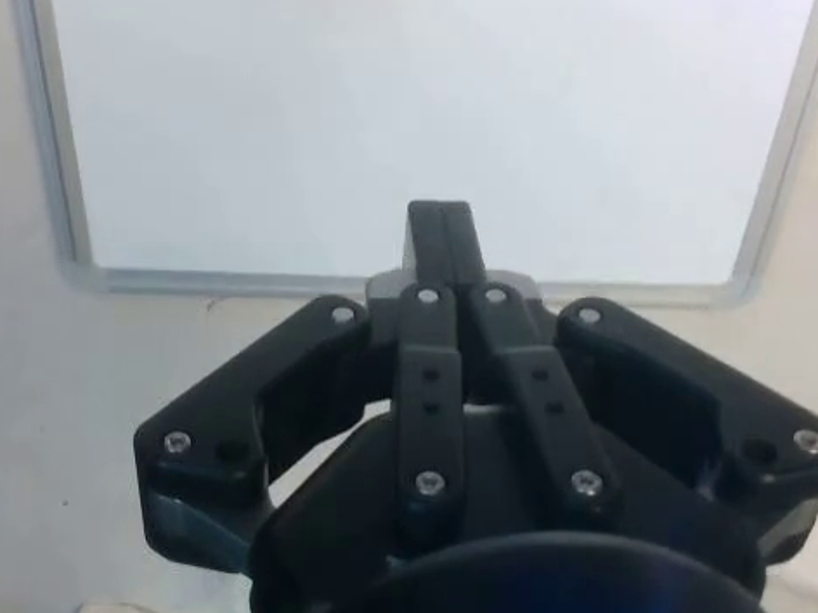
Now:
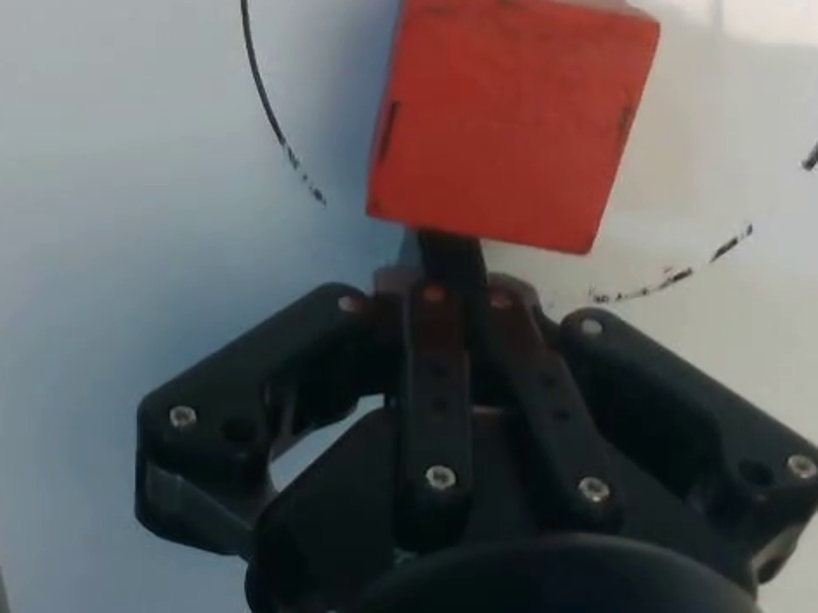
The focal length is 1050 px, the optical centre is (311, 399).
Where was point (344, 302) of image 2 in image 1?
moved
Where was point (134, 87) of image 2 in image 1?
out of view
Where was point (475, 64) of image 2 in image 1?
out of view
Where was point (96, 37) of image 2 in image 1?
out of view
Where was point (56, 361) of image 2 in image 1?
out of view
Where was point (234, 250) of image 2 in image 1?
out of view
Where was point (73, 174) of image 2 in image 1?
out of view
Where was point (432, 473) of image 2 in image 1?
moved
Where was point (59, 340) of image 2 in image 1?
out of view
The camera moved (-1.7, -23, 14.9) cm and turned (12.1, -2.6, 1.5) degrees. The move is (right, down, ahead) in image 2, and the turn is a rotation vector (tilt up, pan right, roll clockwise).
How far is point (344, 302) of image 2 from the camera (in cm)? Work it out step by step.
In image 1: it moved, so can't triangulate
Depth by eye ~ 19.2 cm
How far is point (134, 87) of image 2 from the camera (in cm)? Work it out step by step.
In image 1: out of view, so can't triangulate
Depth by eye ~ 27.2 cm
